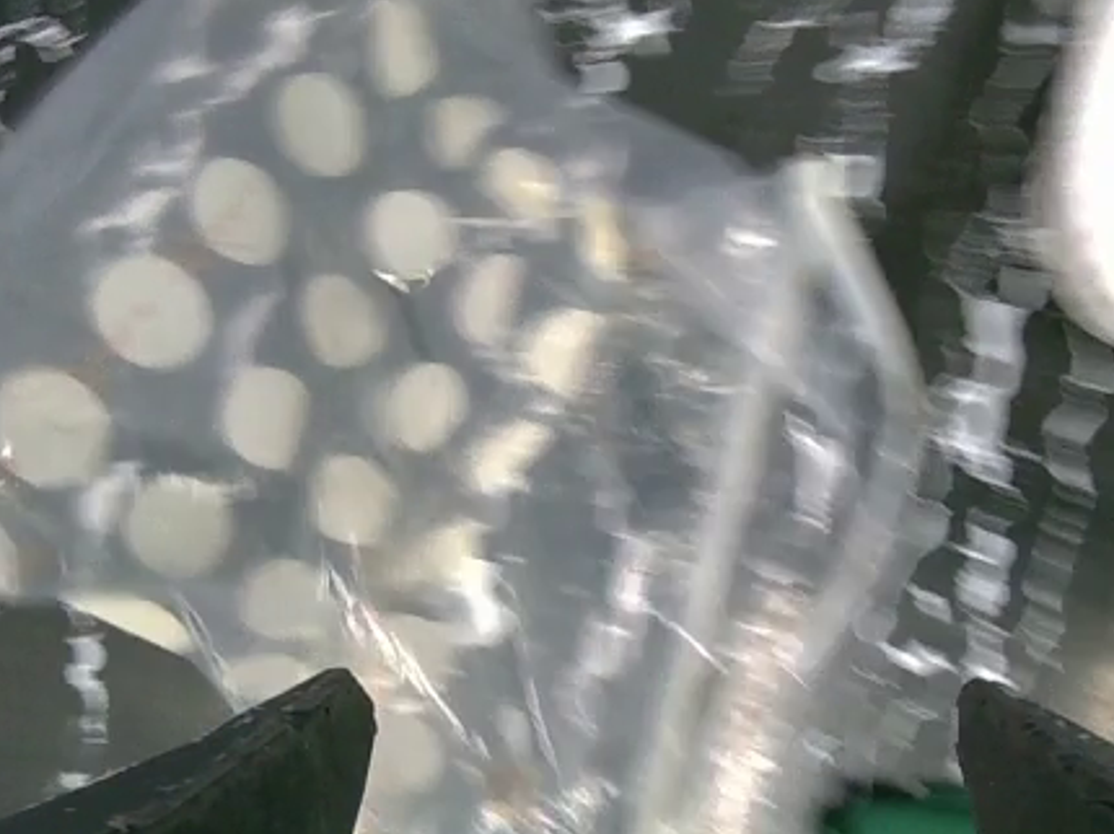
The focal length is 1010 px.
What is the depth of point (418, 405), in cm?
34.2
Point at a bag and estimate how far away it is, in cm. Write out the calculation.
Location: (423, 405)
Endpoints: (0, 145), (849, 659)
Apparent size = √((849 - 0)² + (659 - 145)²) = 992 px
Physical size ≈ 33.0 cm
Depth = focal length · physical size / apparent size = 1010 · 33.0 / 992 = 33.6 cm
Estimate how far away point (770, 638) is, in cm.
36.1
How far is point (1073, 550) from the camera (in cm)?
36.7
